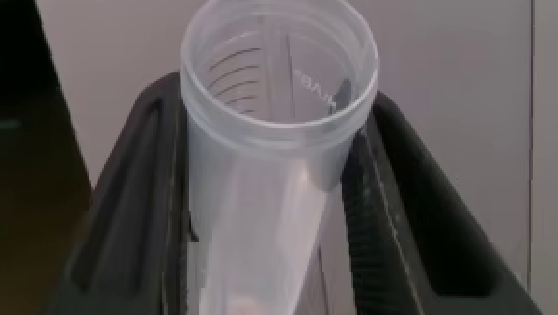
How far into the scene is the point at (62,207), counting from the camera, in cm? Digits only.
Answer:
233.4
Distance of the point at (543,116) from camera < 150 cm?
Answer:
yes
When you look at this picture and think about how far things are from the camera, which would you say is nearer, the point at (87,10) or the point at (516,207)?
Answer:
point at (87,10)
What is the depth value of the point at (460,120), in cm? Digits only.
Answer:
114.9
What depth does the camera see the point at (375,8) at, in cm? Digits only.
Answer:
106.1
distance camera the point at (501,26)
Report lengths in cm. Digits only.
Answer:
106.5
